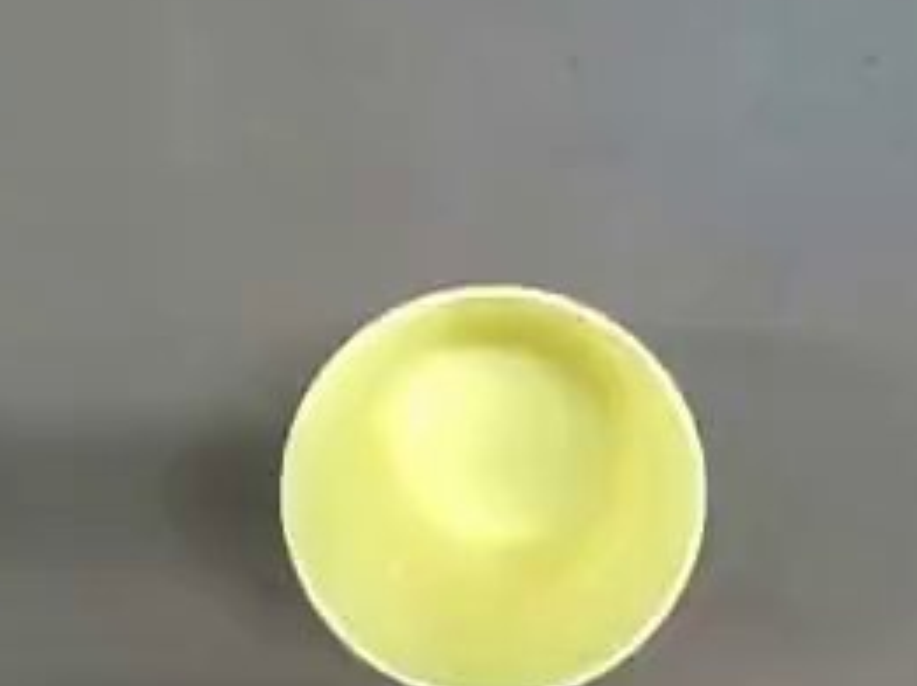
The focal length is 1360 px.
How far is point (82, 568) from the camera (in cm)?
32.4
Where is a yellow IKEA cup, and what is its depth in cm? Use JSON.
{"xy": [498, 502], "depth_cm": 31.8}
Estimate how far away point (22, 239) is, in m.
0.309
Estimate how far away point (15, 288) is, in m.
0.311
